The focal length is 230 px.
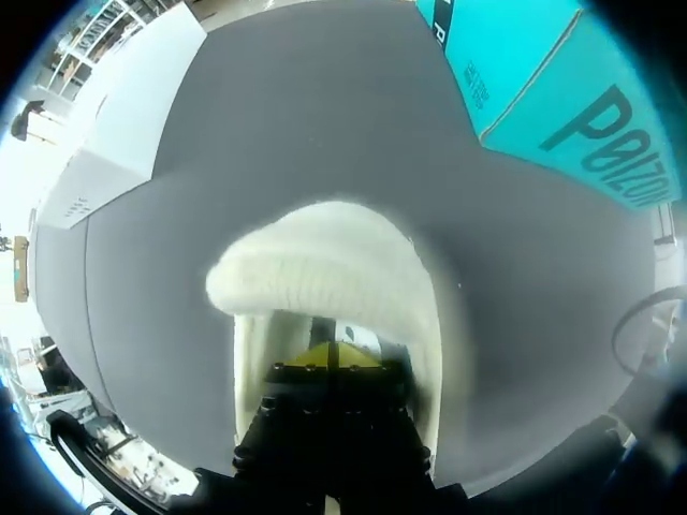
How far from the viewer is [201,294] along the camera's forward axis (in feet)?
0.525

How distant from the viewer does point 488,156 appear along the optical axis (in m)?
0.138

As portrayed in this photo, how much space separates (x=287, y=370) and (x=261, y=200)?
4.77 inches

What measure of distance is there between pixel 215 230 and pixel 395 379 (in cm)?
16.0

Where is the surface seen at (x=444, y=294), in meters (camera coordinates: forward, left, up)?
(0.141, -0.074, -0.023)

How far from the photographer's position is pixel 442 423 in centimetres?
13.6

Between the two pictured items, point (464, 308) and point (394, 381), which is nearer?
point (394, 381)

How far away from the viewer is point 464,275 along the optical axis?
0.458 ft

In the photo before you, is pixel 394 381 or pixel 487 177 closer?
pixel 394 381

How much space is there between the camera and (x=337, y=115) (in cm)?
15.2

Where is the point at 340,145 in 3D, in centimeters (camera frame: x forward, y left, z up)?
(15.1, -0.3, 8.4)

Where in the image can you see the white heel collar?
(322, 268)

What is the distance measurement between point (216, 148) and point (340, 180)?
0.388 feet

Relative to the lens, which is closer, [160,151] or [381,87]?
[381,87]

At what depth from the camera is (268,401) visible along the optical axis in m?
0.067

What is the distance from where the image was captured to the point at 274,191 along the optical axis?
155 millimetres

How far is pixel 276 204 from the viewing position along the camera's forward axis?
0.507ft

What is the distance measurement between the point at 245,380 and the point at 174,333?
0.465 feet
